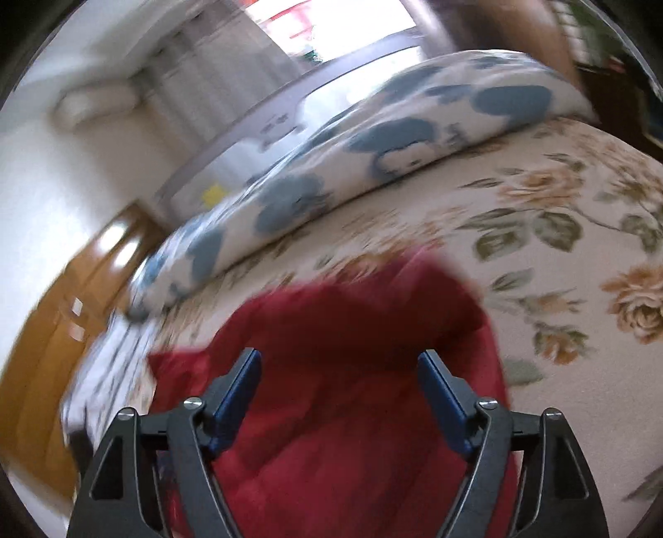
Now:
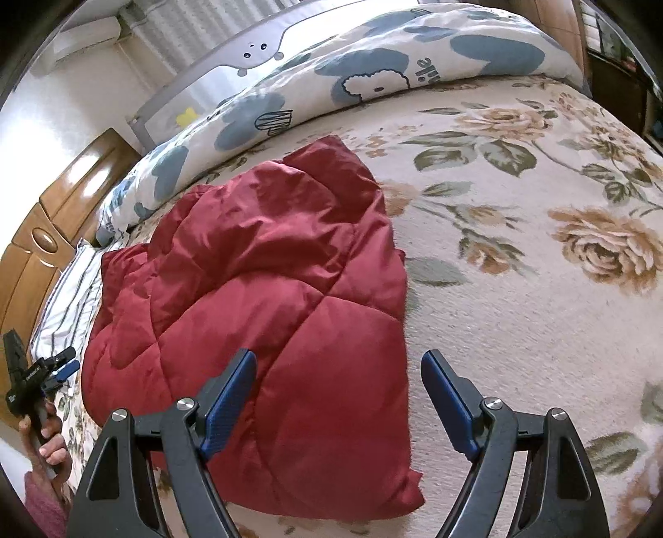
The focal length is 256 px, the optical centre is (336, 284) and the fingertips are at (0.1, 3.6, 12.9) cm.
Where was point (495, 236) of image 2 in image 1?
[562, 325]
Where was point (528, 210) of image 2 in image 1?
[584, 288]
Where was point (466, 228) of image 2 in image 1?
[537, 321]
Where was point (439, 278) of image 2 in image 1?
[521, 378]
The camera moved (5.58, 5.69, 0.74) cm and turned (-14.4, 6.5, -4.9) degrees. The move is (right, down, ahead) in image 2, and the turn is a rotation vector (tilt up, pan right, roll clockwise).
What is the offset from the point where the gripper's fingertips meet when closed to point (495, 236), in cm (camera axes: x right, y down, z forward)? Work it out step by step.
In image 1: (562, 325)
Lens distortion: too large to triangulate
Depth ≈ 20.9 cm
Right of the camera ≈ 15.3 cm
Down from the camera ≈ -4.6 cm
From the fingertips = (right, down, depth) − fingertips = (15.3, -4.6, 20.9) − (0.1, 3.6, 12.9) = (15.2, -8.2, 8.0) cm
Between the fingers? no
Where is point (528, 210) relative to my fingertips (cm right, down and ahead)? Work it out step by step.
In image 1: (584, 288)
Lens distortion: too large to triangulate
Depth ≈ 20.6 cm
Right of the camera ≈ 20.4 cm
Down from the camera ≈ -7.8 cm
From the fingertips = (right, down, depth) − fingertips = (20.4, -7.8, 20.6) − (0.1, 3.6, 12.9) = (20.3, -11.4, 7.7) cm
Between the fingers? no
